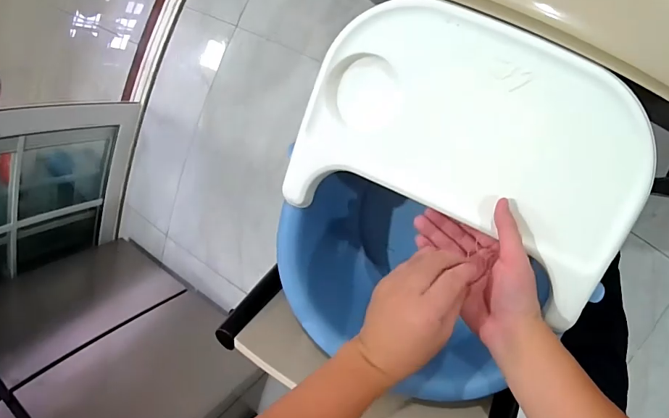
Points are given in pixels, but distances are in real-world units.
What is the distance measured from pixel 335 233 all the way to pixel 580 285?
33.8cm

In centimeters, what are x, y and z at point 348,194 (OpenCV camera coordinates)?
(1.9, -2.0, 61.3)

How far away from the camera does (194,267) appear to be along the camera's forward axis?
1535mm

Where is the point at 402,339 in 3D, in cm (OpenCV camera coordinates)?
(5.5, 11.1, 36.4)

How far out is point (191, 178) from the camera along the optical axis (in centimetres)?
148.7

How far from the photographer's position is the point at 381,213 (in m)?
0.630

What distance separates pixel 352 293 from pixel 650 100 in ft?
1.511

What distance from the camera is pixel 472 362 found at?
482 millimetres

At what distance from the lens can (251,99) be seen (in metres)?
1.323

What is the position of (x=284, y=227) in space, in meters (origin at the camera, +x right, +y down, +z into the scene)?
(-0.061, 0.021, 0.540)

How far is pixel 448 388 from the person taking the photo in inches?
19.23

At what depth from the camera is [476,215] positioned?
0.424m

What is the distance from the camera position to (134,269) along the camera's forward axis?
166.1 cm

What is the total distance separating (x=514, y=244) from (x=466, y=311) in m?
0.088

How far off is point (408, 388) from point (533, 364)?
0.202m

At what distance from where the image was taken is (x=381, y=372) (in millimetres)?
380
